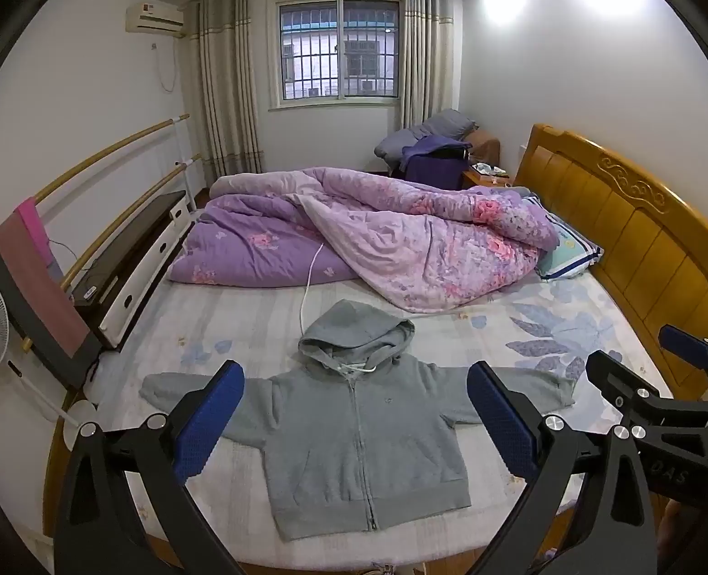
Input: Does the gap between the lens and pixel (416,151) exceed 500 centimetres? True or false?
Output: false
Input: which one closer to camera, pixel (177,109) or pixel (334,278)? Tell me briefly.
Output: Should be pixel (334,278).
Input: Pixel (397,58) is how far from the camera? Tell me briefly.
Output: Looks like 243 centimetres.
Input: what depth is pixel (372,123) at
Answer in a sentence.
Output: Pixel (372,123) sits about 281 centimetres away.
